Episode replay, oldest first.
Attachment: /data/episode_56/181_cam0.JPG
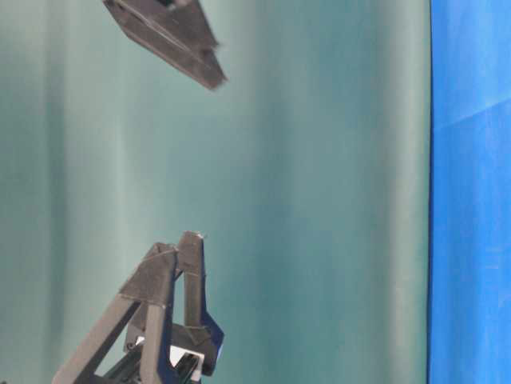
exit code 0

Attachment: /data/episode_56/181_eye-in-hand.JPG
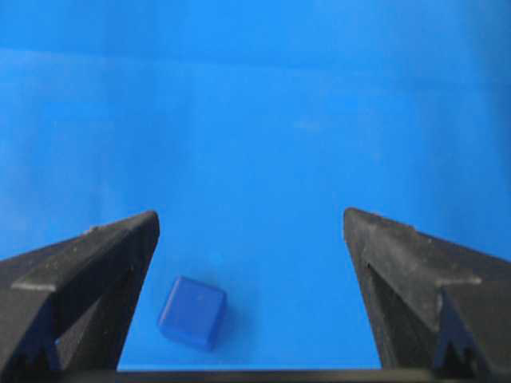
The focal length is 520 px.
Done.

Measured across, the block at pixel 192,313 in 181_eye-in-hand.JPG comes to 0.047 meters.
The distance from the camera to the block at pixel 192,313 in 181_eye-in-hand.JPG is 0.371 meters.
